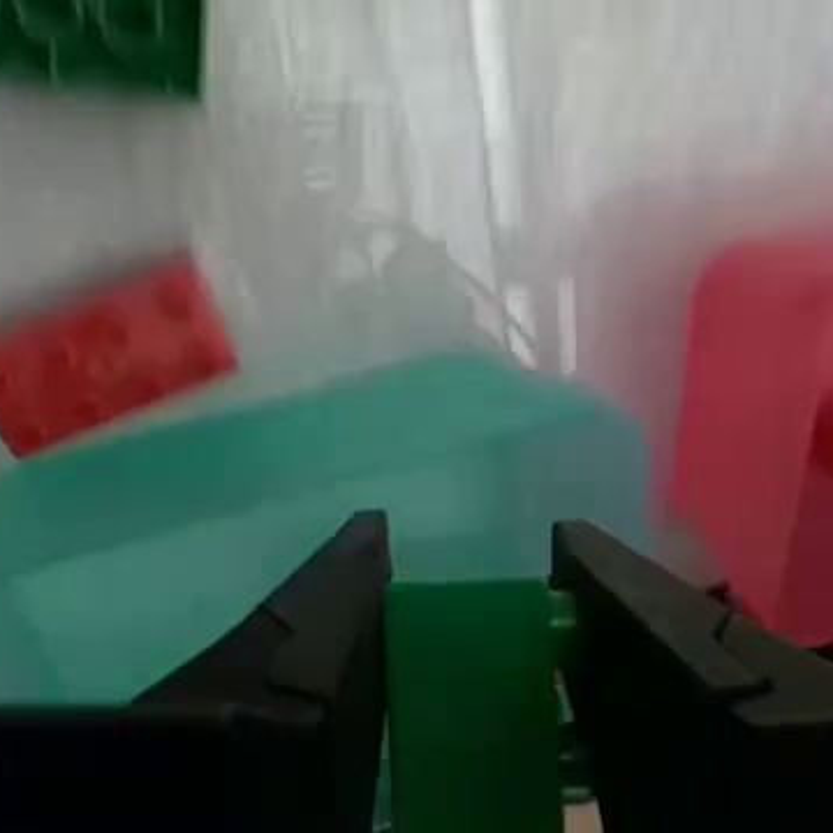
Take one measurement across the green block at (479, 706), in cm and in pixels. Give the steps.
Real size ≈ 1.8 cm
Endpoints: (390, 708), (559, 705)
Size in pixels = √((559 − 390)² + (708 − 705)²) = 169 px
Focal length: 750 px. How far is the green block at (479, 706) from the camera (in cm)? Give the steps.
Depth = focal length × real size ÷ size in pixels = 750 × 1.8 ÷ 169 = 8.0 cm
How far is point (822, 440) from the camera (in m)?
0.28
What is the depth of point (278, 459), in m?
0.19
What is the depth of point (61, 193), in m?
0.19
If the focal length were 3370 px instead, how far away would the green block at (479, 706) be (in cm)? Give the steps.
Depth = focal length × real size ÷ size in pixels = 3370 × 1.8 ÷ 169 = 35.9 cm
